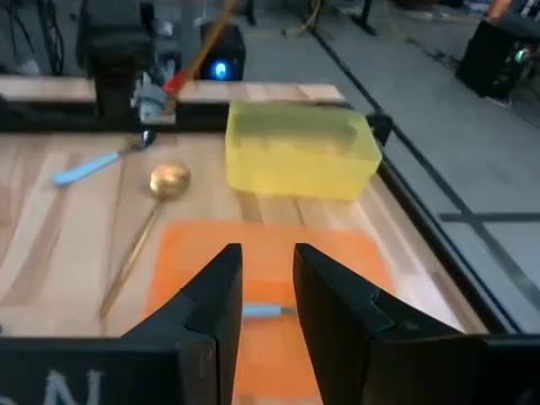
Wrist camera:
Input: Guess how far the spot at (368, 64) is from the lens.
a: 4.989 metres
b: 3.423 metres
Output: b
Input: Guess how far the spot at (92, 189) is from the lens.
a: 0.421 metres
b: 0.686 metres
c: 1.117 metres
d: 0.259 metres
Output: a
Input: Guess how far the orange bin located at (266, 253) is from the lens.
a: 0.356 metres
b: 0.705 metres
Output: a
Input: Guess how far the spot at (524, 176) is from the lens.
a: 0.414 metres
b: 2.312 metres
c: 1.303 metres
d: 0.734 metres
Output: b
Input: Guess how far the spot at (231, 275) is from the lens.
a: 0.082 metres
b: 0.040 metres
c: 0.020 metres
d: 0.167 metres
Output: a
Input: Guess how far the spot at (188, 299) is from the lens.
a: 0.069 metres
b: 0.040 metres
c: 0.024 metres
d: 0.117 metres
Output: a
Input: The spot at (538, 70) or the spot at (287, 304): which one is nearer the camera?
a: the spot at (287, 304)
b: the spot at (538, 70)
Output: a
